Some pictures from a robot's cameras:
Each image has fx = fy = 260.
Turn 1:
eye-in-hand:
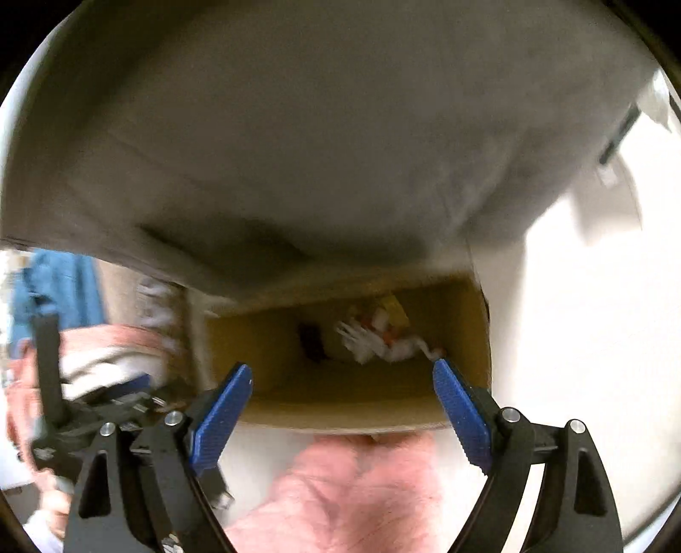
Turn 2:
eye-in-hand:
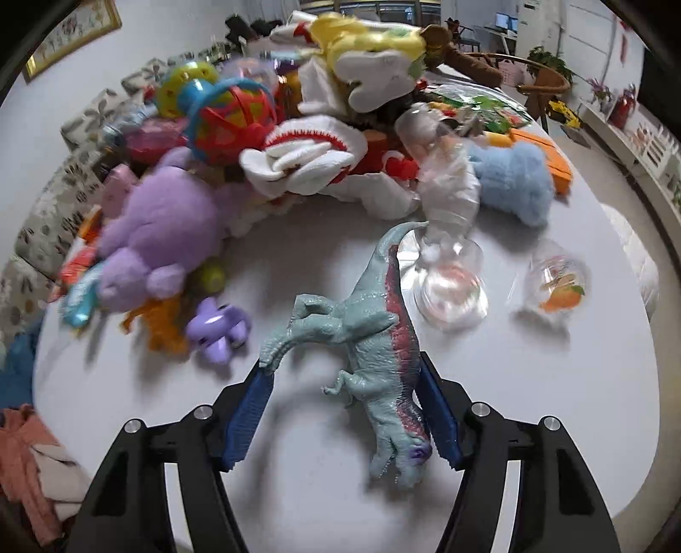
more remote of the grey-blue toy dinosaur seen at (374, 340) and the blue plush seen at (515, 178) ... blue plush
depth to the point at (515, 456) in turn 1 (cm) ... 5.3
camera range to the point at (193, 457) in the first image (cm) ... 6.1
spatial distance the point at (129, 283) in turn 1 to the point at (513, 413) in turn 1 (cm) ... 75.1
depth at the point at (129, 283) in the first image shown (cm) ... 50.6
